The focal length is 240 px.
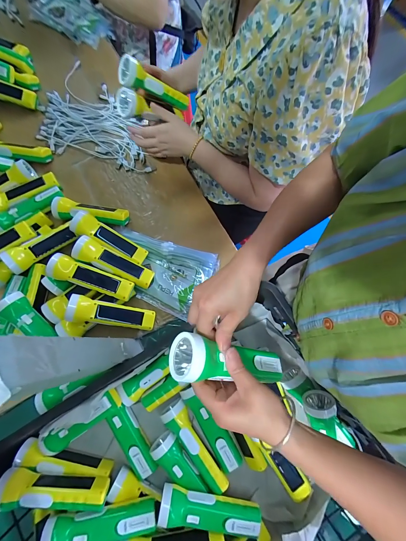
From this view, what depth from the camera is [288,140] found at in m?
0.40

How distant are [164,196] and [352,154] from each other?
45.3 cm

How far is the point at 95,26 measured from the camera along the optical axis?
74.6cm

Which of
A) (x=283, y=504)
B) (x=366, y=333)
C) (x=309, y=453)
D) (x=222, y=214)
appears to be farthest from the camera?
(x=222, y=214)

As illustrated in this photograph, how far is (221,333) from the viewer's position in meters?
0.29

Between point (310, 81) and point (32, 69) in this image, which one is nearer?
point (310, 81)

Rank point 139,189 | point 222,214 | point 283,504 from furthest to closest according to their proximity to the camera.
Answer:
point 222,214, point 139,189, point 283,504

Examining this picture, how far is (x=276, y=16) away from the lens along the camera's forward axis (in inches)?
13.59

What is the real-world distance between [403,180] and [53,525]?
25.68 inches

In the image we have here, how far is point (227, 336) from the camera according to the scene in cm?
28.2

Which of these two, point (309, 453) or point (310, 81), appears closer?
point (309, 453)

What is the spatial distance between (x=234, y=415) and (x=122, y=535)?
0.33m

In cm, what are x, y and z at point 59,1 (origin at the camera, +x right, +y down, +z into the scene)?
(-43.5, -81.3, 72.0)

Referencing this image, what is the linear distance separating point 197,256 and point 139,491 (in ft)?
1.49

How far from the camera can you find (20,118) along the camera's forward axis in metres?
0.65

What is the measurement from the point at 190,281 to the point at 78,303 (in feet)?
0.77

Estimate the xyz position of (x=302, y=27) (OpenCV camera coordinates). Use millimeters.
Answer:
(138, -337, 330)

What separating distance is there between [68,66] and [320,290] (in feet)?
3.21

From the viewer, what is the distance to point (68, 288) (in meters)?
0.51

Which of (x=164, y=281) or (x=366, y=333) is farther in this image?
(x=164, y=281)

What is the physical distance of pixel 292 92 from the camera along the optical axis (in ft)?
1.15

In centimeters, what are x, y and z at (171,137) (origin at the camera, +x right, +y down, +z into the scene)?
(-7.1, -29.7, 53.3)

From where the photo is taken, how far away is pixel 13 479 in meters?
0.39
